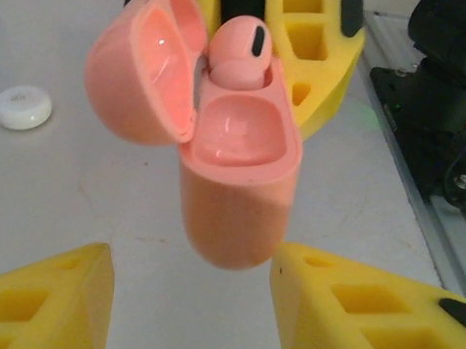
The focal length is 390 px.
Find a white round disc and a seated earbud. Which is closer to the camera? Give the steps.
White round disc: at (23, 107), depth ≈ 33.3 cm
Seated earbud: at (241, 45), depth ≈ 8.7 cm
Comparison: 8.7 < 33.3
Closer to the camera: seated earbud
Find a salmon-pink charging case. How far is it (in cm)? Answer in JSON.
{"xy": [239, 144], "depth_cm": 7.4}
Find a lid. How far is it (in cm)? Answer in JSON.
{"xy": [141, 63], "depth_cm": 5.7}
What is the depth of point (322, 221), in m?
0.294
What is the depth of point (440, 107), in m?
0.358
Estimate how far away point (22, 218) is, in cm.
27.0
